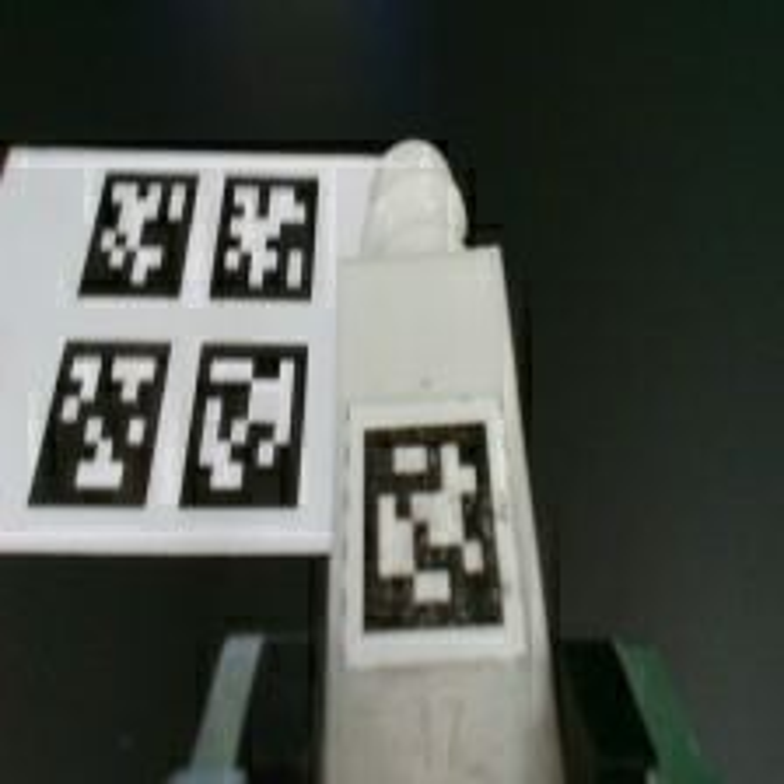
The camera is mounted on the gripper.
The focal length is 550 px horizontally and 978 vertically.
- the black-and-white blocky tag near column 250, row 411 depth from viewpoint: 24 cm
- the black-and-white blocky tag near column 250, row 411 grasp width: 5 cm
